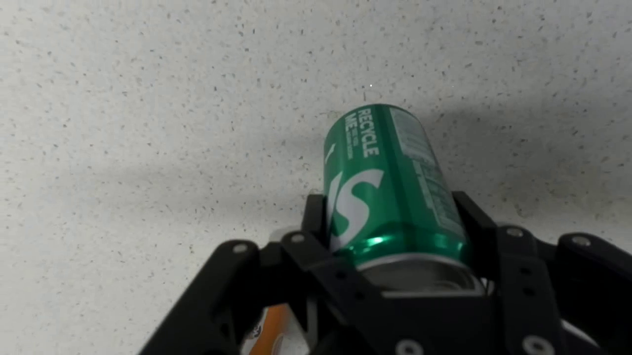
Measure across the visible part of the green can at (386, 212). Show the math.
Actual span ≈ 5.0 cm
Opposite edges: (329, 234), (448, 189)
Apparent span = √((448 - 329)² + (234 - 189)²) = 127 px
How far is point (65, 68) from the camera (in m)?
0.240
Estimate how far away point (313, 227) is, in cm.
13.3
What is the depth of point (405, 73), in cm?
22.1
